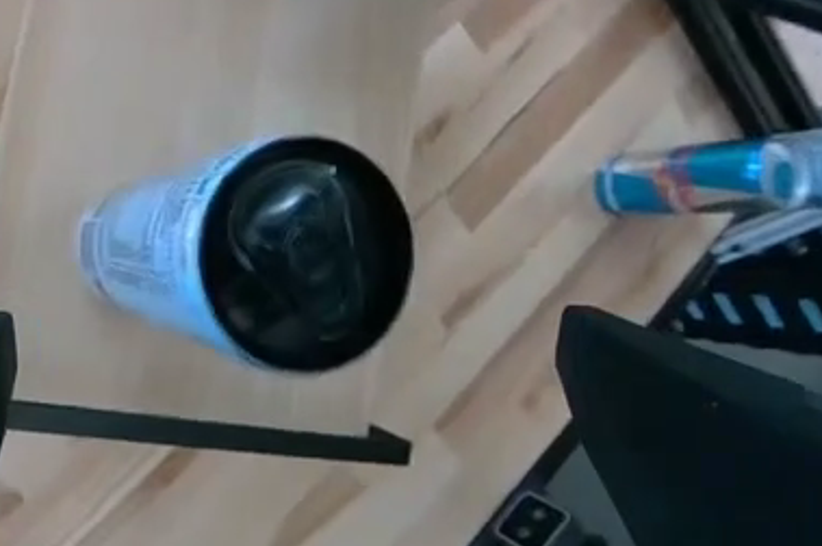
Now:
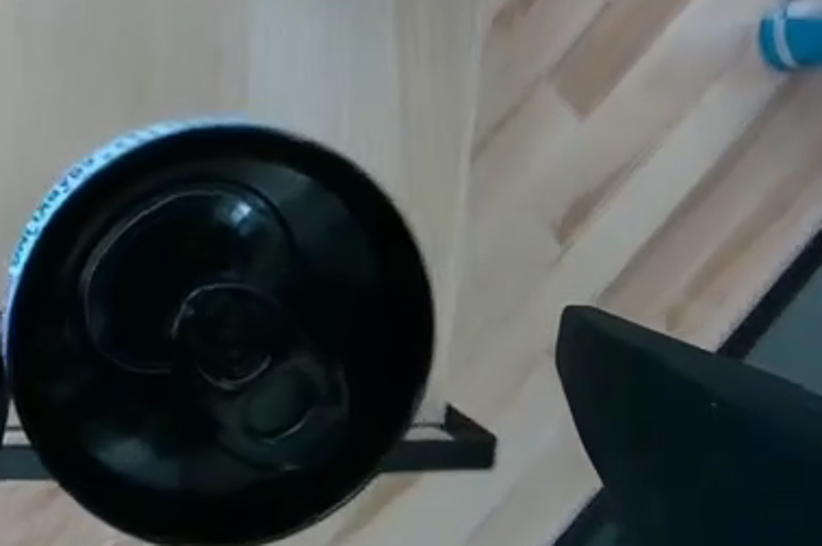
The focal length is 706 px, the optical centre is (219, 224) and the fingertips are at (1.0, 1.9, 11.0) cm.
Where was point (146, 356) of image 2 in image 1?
[262, 263]
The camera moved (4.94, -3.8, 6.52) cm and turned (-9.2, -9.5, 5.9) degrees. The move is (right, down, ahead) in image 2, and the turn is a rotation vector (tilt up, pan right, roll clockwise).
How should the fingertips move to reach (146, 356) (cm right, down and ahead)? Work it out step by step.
Match in image 1: (262, 263)
Lens distortion: small
With the camera's turn undone = (262, 263) rotated by (9.2, 9.5, -5.9) degrees = (380, 138)
Parallax in x = 380 − 146 = 234 px
Pixels from centre = 380 − 219 = 161 px
Depth = (focal length × move right − pixels from centre × move ahead) / parallax = (706 × 4.94 − 161 × 6.52) / 234 = (3487.64 − 1049.72) / 234 = 2437.92 / 234 = 10.4 cm
Right of the camera = (x − centre x) × depth / focal length = (146 − 219) × 10.4 / 706 = -1.1 cm
Down from the camera = (y − centre y) × depth / focal length = (356 − 224) × 10.4 / 706 = 1.9 cm
From the fingertips = (right, down, depth) − fingertips = (-1.1, 1.9, 10.4) − (1.0, 1.9, 11.0) = (-2.1, 0.0, -0.6) cm
Between the fingers? maybe
